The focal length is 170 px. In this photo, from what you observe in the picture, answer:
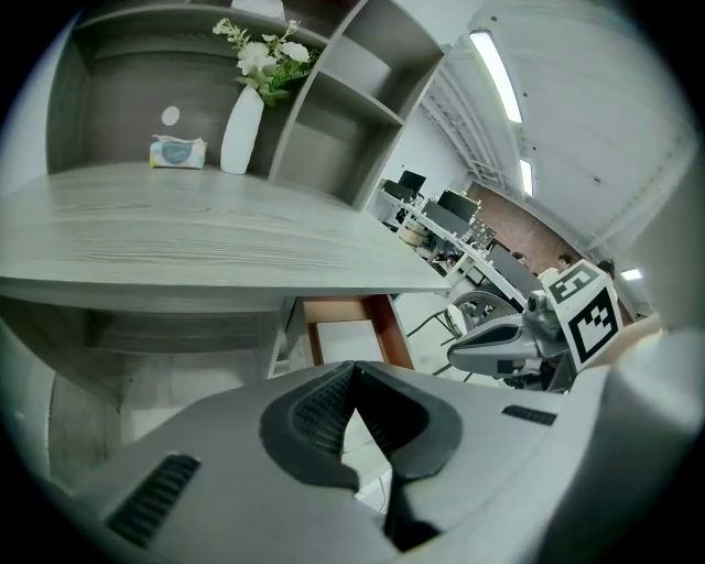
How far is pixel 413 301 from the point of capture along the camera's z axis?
1895 millimetres

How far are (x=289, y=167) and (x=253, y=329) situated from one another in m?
0.48

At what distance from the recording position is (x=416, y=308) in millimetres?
1801

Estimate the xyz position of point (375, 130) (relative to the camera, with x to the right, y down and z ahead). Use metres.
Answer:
(0.063, -0.454, 0.390)

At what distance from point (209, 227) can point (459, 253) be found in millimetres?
3037

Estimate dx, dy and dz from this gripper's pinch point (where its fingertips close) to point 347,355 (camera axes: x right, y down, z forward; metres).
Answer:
(-0.018, 0.062, 0.143)

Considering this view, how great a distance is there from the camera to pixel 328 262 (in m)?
0.18

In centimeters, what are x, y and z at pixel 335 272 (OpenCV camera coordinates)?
(-1.9, -1.1, 16.7)

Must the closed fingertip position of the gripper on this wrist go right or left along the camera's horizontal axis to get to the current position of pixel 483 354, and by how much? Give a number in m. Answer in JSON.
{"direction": "right", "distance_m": 0.129}

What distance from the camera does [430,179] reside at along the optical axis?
11.306 feet

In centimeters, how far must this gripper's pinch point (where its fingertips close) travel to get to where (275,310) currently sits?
13.9

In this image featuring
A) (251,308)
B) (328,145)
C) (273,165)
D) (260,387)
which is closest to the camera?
(260,387)

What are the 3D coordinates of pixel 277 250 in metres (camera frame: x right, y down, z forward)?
(-0.074, -0.032, 0.152)

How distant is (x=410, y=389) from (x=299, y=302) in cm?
17.8

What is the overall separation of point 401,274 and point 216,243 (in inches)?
8.86

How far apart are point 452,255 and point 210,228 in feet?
9.74

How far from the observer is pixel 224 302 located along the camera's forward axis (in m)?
0.15

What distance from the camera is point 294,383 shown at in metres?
0.07

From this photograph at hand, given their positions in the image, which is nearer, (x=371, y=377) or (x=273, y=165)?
(x=371, y=377)

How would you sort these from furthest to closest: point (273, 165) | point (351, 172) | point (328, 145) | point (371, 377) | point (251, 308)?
point (351, 172) → point (328, 145) → point (273, 165) → point (251, 308) → point (371, 377)

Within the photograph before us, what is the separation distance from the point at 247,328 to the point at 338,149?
604mm

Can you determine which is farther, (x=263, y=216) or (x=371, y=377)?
(x=263, y=216)

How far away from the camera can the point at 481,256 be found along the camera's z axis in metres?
1.75

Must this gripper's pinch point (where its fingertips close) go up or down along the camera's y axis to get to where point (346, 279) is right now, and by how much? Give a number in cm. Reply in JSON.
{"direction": "up", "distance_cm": 5.7}

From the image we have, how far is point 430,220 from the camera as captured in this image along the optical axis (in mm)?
2233

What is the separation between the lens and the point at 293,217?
228mm
